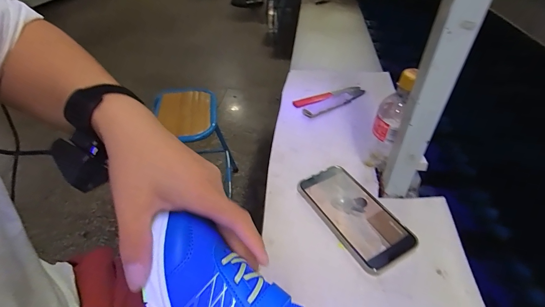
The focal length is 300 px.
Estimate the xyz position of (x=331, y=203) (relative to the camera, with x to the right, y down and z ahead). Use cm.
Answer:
(8.3, 6.9, 41.3)

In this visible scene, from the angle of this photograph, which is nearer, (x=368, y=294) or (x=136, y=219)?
(x=136, y=219)

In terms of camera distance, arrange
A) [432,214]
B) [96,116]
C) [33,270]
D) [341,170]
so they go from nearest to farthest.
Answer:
1. [96,116]
2. [33,270]
3. [432,214]
4. [341,170]

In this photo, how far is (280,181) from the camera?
1.502 feet

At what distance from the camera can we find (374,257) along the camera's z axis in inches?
13.75

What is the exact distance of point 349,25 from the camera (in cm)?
103.9

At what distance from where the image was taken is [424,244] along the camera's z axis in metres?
0.365

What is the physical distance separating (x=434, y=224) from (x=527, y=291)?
0.167m

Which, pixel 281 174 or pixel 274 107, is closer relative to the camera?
pixel 281 174

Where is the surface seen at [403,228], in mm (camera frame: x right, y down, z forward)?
(168, 96, 379)

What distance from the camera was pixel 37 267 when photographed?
0.317m

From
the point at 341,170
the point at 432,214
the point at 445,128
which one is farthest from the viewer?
the point at 445,128

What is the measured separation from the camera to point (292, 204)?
1.402ft

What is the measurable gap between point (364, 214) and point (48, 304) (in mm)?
376

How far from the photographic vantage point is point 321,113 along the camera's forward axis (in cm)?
58.7

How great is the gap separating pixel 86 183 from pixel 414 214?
0.381m

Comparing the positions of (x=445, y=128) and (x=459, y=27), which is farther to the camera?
(x=445, y=128)

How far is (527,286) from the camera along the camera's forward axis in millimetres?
405

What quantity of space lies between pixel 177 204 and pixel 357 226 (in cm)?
24.1

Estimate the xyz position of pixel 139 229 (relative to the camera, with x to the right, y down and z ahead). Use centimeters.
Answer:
(-10.3, 5.9, 23.0)

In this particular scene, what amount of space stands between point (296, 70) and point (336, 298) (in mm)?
566

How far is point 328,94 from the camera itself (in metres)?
0.638

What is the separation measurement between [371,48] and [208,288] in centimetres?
89.5
